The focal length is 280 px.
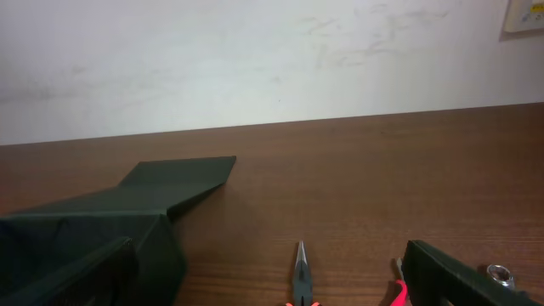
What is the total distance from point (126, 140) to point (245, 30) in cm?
39.0

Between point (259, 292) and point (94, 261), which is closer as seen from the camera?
point (94, 261)

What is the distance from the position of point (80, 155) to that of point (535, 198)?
812 millimetres

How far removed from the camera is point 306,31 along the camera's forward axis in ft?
1.768

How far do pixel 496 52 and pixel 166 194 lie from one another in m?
0.632

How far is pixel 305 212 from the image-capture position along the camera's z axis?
14.30 inches

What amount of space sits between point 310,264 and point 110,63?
0.611m

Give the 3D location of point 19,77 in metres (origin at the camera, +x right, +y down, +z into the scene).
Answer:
(-0.609, -0.180, 0.664)

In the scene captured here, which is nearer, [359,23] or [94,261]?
[94,261]

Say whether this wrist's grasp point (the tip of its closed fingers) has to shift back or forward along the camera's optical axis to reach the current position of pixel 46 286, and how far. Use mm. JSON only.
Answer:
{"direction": "back", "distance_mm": 33}

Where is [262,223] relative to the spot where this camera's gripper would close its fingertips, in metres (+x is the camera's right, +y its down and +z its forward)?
(-0.009, 0.058, 0.262)

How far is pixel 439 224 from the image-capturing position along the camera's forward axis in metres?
0.313

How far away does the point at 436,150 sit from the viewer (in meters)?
0.447

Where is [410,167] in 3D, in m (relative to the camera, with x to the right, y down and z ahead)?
(0.214, 0.023, 0.418)

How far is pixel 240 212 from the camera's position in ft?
1.256

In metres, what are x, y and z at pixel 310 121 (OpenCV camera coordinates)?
(0.092, -0.067, 0.617)

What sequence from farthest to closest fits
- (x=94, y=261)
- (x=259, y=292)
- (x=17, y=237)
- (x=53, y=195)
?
(x=53, y=195)
(x=17, y=237)
(x=259, y=292)
(x=94, y=261)

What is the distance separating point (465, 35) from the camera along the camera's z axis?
50.4 centimetres

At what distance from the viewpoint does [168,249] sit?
0.278m

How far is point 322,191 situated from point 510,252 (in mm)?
210

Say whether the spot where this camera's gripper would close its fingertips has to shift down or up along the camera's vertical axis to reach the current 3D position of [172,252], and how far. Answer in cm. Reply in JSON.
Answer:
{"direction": "down", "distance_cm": 7.0}

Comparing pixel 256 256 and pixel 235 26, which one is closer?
pixel 256 256

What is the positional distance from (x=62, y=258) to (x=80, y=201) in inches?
3.01

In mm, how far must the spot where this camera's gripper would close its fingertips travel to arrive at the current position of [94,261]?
52

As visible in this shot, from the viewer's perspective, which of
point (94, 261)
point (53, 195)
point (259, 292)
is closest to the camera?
point (94, 261)

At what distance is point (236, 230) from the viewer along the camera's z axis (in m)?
0.352

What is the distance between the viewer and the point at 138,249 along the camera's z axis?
23.3 centimetres
